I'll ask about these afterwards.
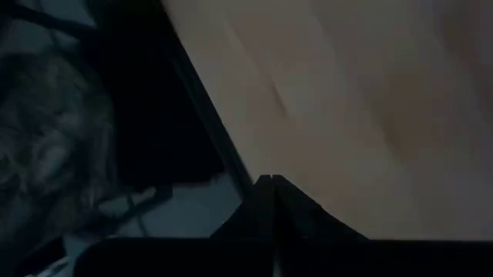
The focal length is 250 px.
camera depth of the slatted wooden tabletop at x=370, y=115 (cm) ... 14.5
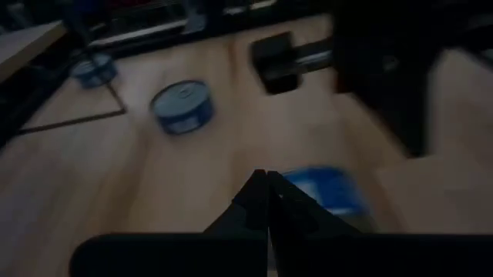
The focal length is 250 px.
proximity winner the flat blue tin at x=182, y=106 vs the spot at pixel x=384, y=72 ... spot at pixel x=384, y=72
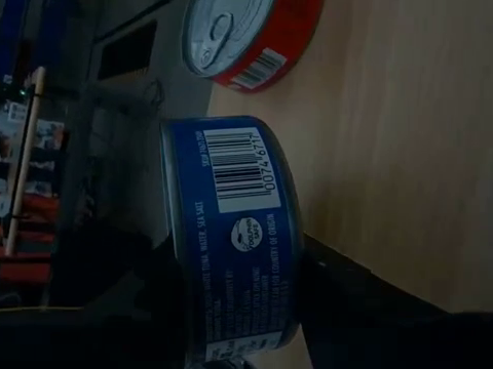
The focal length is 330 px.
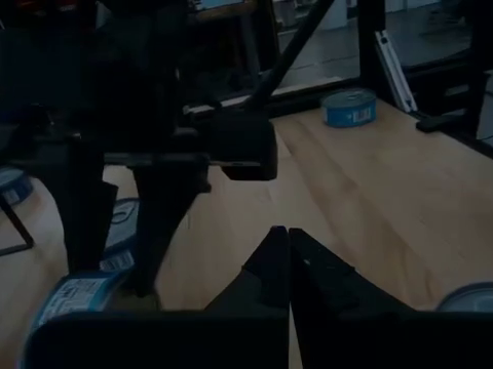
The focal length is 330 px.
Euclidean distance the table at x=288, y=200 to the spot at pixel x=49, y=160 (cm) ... 22.8
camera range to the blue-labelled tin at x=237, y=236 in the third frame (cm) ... 8.2
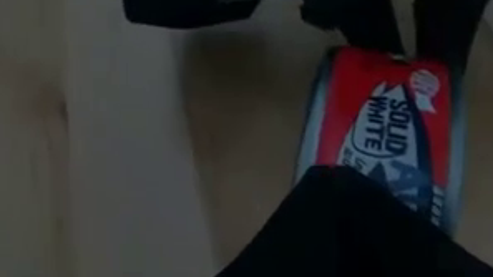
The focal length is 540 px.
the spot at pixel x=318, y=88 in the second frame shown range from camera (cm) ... 35.1
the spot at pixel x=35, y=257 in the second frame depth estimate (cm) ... 24.1
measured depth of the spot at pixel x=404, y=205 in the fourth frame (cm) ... 30.9
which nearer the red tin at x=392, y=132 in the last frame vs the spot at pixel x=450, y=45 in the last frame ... red tin at x=392, y=132 in the last frame
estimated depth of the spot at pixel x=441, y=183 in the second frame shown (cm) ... 21.8
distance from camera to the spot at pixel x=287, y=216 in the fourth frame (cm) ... 33.4
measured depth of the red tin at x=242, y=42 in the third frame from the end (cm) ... 16.6
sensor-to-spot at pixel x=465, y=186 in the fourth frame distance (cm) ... 31.4
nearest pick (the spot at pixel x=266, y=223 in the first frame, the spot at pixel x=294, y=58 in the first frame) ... spot at pixel x=266, y=223 in the first frame
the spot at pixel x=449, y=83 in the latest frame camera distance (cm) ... 14.5
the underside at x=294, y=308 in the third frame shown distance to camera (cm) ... 9.0
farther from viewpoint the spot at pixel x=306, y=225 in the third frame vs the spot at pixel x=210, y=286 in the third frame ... spot at pixel x=306, y=225 in the third frame
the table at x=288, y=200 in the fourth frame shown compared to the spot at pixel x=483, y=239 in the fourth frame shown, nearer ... spot at pixel x=483, y=239 in the fourth frame shown
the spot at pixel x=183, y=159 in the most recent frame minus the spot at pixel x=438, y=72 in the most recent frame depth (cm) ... 5.1
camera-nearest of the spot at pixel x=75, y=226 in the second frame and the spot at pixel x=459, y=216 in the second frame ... spot at pixel x=459, y=216 in the second frame
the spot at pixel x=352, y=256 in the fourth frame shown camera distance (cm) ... 26.6
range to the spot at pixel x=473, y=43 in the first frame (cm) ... 11.5
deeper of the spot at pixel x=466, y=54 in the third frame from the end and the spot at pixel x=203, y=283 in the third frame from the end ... spot at pixel x=466, y=54 in the third frame from the end
